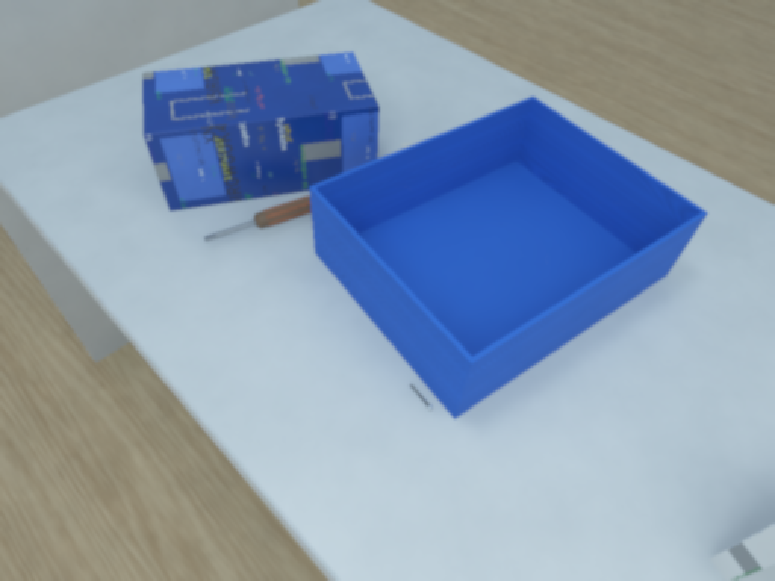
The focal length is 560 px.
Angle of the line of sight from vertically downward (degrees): 39
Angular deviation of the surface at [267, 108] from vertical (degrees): 90
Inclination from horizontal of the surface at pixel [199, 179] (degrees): 90
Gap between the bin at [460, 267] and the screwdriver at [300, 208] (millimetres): 42
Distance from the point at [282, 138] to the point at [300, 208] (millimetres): 65
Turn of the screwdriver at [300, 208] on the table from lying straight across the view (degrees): 30
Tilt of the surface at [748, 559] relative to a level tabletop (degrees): 90
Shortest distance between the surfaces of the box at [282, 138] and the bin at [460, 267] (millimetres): 52
